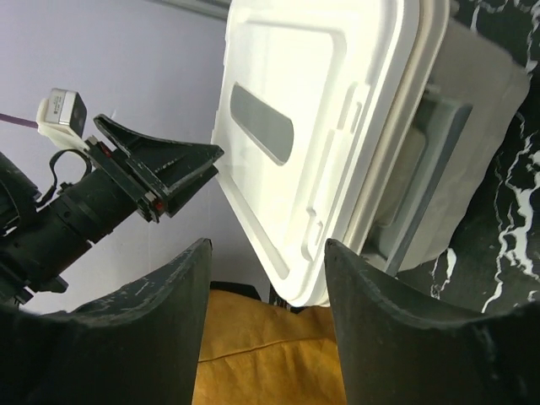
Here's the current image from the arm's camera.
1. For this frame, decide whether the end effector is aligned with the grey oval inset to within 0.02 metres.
no
